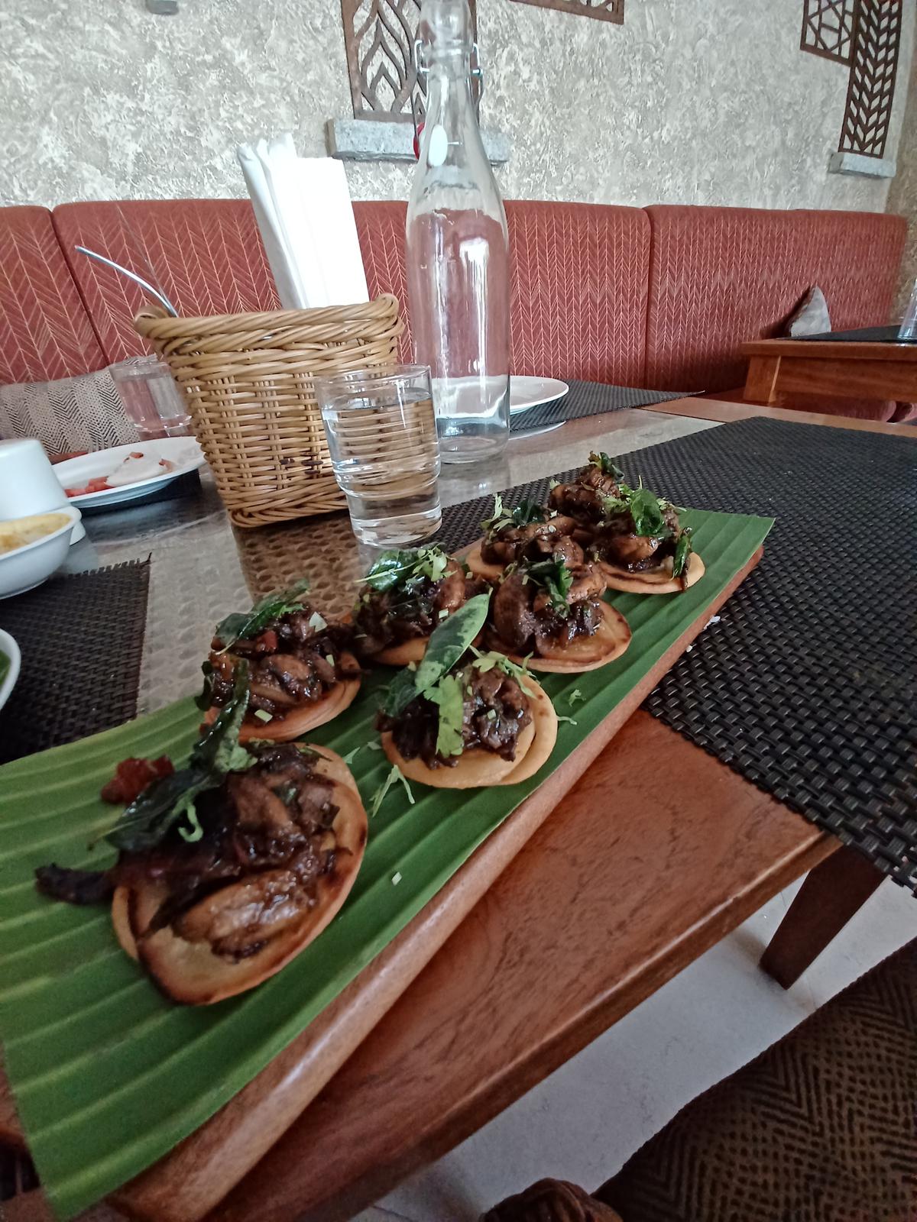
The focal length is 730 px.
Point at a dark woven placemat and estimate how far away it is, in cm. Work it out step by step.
Pixel: (588, 403)
Edges: (510, 419), (688, 391)
Apparent size = sqrt((688 - 510)^2 + (419 - 391)^2) = 180 px
Actual size: about 18.9 cm
Depth = focal length * actual size / apparent size = 730 * 18.9 / 180 = 76.6 cm
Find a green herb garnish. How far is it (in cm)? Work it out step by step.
Pixel: (189, 779)
Edges: (130, 852), (247, 664)
Apparent size = sqrt((247 - 130)^2 + (852 - 664)^2) = 221 px
Actual size: about 7.5 cm
Depth = focal length * actual size / apparent size = 730 * 7.5 / 221 = 24.8 cm
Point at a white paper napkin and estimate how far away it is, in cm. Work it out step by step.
Pixel: (305, 224)
Edges: (270, 140), (338, 305)
Apparent size = sqrt((338 - 270)^2 + (305 - 140)^2) = 178 px
Actual size: about 11.0 cm
Depth = focal length * actual size / apparent size = 730 * 11.0 / 178 = 45.1 cm
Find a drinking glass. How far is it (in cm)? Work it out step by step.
Pixel: (384, 451)
Edges: (368, 370), (403, 545)
Apparent size = sqrt((403 - 368)^2 + (545 - 370)^2) = 178 px
Actual size: about 10.8 cm
Depth = focal length * actual size / apparent size = 730 * 10.8 / 178 = 44.3 cm
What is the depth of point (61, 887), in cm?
24.0
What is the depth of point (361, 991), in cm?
21.3
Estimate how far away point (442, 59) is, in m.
0.476
